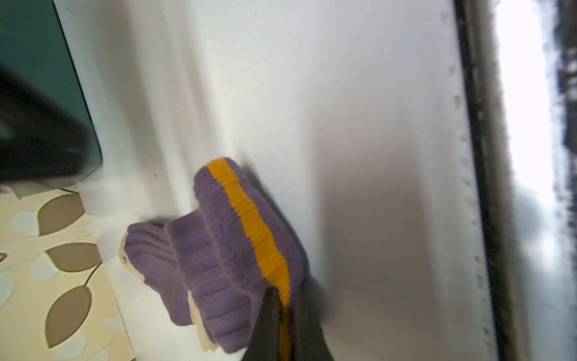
- What's the z-distance of the spot at pixel 201,155 from the camera? Round it.
- Approximately 13 cm
- Depth to the spot at pixel 495,337, please. Round it.
- Approximately 6 cm
- From this vantage point, how far off is the spot at pixel 362,87? Round it.
- Approximately 7 cm
- Does the spot at pixel 161,31 lie farther from the camera than the spot at pixel 304,81? Return a boolean.
- True
- Which is farther away in this picture, the spot at pixel 124,63 or the spot at pixel 490,197?
- The spot at pixel 124,63
- Any idea how far the spot at pixel 304,81 is from the spot at pixel 161,31? Round it.
- Approximately 11 cm
